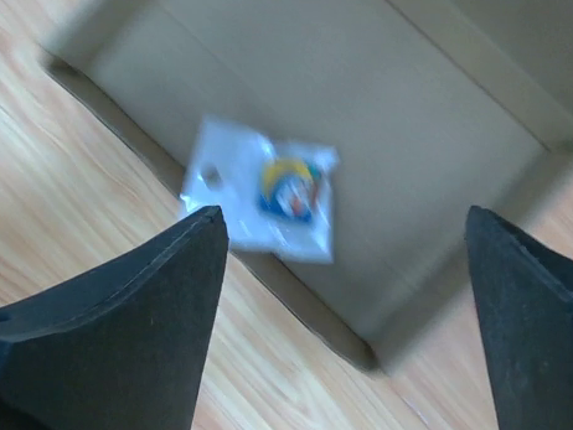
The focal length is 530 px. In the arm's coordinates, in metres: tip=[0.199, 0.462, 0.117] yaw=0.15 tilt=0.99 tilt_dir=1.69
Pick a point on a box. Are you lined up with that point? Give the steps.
Box: pixel (437, 19)
Where the gripper would land if lowered straight down: (325, 221)
Offset right in the image ~ 0.054 m
Offset up in the image ~ 0.097 m
Image right, in the arm's axes = (cos(yaw), sin(yaw)) = (cos(0.15), sin(0.15)) = (0.989, 0.149)
Image up, in the arm's axes = (-sin(yaw), cos(yaw)) = (-0.149, 0.989)
Move = offset right * image right + offset up * image up = 0.054 * (0.989, 0.149) + 0.097 * (-0.149, 0.989) = (0.039, 0.104) m
Target = tip + move = (0.199, 0.462) + (0.039, 0.104) = (0.238, 0.566) m
Distance to move = sqrt(0.039**2 + 0.104**2) = 0.111 m
Lined up (within 0.02 m)? 0.111 >= 0.02, so no
